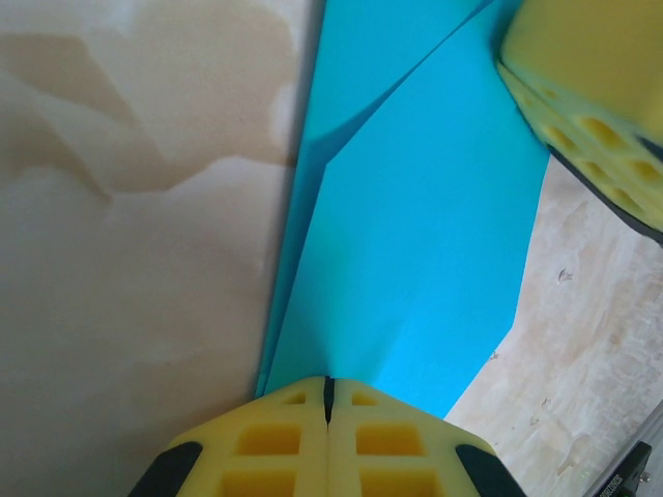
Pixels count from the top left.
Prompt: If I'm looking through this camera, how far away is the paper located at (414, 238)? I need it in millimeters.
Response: 96 mm.

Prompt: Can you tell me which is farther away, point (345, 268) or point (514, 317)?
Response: Point (514, 317).

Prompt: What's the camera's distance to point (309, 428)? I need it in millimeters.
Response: 68 mm.

